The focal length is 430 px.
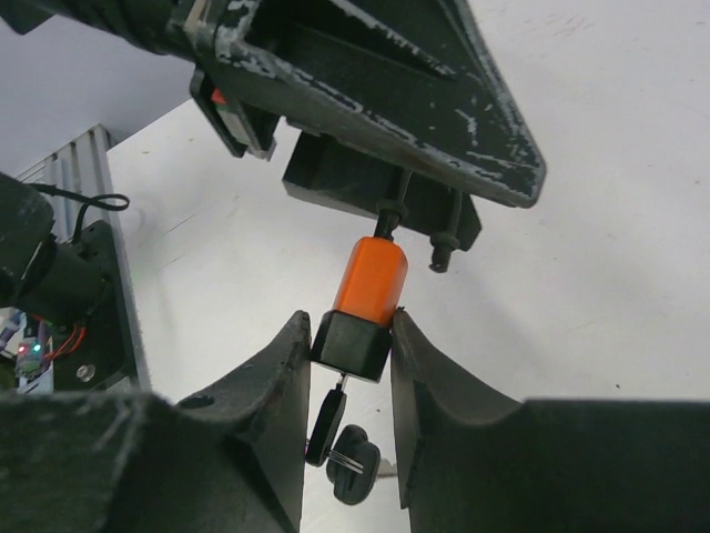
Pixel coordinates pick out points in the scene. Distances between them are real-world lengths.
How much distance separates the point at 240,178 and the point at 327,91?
350mm

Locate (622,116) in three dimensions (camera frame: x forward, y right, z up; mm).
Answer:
(321, 200, 115)

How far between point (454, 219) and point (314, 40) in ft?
0.269

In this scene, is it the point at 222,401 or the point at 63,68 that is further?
the point at 63,68

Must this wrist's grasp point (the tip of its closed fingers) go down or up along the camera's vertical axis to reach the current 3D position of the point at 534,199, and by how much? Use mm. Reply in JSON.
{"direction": "up", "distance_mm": 35}

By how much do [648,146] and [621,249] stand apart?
0.090 meters

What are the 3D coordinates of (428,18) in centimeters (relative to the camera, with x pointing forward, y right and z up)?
(10.7, 1.8, 6.3)

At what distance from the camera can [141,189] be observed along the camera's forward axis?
1.541 feet

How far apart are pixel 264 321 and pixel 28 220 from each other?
188 mm

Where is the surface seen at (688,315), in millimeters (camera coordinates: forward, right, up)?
(237, 184, -26)

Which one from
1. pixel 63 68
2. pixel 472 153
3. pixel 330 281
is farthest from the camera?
pixel 63 68

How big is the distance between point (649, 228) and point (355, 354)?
24.3 centimetres

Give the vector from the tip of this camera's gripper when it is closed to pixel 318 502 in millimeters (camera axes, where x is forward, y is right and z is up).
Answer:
(97, -20, -116)

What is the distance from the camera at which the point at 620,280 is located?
25.9 cm

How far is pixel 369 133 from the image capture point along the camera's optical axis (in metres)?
0.105

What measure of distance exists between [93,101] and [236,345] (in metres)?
0.457

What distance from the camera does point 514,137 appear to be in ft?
0.353

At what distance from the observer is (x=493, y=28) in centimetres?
42.6

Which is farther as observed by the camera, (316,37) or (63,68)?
(63,68)

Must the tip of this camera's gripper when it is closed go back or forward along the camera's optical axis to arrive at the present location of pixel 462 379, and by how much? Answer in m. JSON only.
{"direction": "back", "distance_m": 0.061}

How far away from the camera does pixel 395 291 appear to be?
0.133 metres

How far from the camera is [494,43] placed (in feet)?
1.353

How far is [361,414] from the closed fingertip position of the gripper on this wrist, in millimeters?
137

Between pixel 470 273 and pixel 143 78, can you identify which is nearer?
pixel 470 273

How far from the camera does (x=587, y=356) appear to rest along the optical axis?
0.796ft

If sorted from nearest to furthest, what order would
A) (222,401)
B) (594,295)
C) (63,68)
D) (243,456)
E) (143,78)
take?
(243,456), (222,401), (594,295), (63,68), (143,78)

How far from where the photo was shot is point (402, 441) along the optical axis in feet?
0.318
